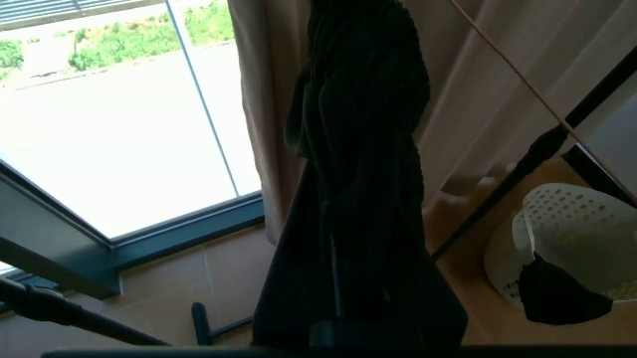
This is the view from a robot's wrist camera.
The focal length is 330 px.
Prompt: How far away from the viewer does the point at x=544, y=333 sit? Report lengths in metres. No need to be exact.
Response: 1.07

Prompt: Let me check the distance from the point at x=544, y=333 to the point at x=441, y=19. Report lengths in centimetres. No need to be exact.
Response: 112

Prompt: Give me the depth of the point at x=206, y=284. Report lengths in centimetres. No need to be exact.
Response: 114

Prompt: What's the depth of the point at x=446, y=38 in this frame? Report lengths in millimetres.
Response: 566

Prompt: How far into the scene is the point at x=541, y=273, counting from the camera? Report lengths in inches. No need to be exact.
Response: 34

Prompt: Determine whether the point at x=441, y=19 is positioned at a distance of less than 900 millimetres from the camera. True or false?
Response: True

